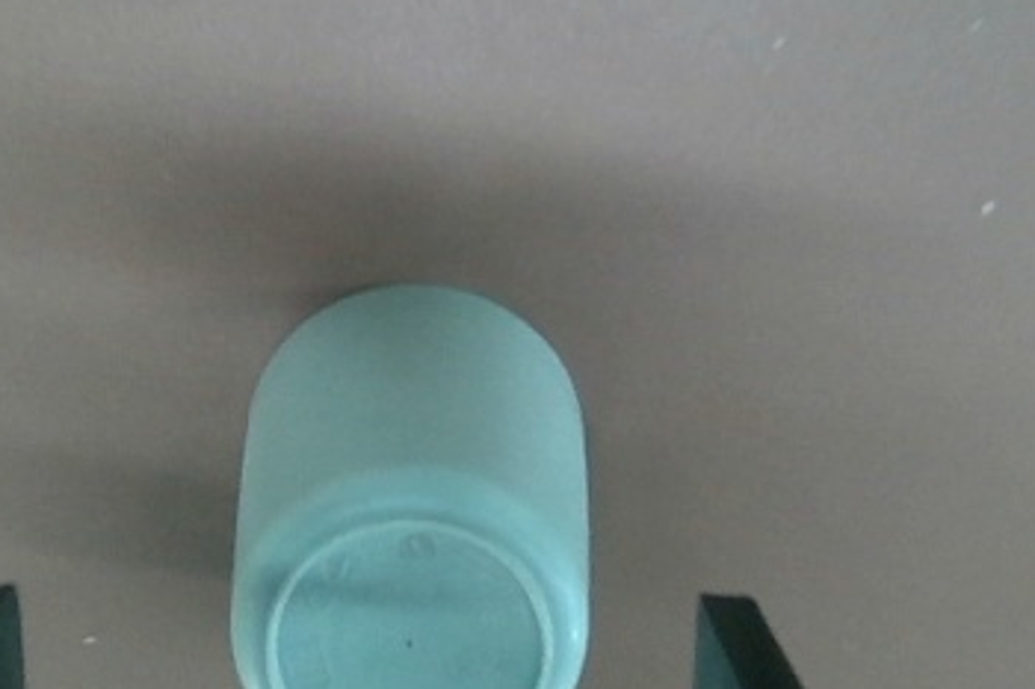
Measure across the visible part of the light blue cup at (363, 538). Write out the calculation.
Real span ~ 5.7 cm
Edge pixels: (238, 538), (586, 538)
Apparent span = 586 - 238 = 348 px
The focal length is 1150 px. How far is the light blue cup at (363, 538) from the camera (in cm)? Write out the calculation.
Distance from the camera = focal length * real span / apparent span = 1150 * 5.7 / 348 = 18.8 cm
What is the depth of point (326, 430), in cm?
19.7
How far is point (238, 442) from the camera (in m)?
0.260
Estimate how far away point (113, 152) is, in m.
0.250
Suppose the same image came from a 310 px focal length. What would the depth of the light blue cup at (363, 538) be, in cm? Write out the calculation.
Distance from the camera = focal length * real span / apparent span = 310 * 5.7 / 348 = 5.1 cm
